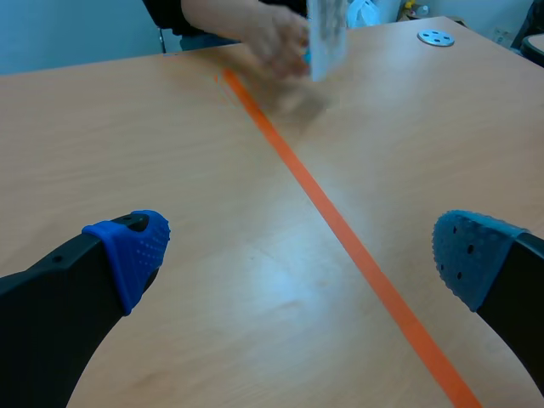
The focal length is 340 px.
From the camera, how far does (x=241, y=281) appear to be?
0.994ft

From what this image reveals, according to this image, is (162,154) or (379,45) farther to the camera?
(379,45)

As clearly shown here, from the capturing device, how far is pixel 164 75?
0.507m

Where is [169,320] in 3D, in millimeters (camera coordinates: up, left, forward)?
(-92, 87, 277)

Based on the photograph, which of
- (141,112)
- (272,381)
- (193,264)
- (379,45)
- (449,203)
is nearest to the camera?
(272,381)

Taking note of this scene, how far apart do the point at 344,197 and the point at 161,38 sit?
3.028 ft

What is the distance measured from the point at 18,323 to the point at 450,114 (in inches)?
21.81

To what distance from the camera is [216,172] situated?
386 mm

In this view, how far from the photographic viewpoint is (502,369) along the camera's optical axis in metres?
0.268

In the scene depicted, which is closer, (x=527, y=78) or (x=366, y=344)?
(x=366, y=344)

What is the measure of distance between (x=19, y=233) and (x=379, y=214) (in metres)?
0.362

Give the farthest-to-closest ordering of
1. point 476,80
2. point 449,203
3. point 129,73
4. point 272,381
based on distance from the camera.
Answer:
point 476,80 > point 129,73 > point 449,203 > point 272,381

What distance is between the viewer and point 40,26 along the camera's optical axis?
2.763 ft

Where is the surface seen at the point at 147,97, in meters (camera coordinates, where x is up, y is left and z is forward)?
(0.160, 0.180, 0.470)

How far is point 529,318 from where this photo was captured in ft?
0.256

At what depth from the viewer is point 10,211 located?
0.334 metres

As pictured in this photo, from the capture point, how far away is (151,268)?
0.103 meters

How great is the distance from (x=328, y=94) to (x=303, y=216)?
239 millimetres

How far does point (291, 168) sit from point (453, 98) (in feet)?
1.029

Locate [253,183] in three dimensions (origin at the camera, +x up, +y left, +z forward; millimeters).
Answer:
(31, 24, 379)

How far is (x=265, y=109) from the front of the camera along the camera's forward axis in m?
0.469

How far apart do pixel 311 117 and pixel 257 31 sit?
138 millimetres

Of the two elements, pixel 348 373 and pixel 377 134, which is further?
pixel 377 134
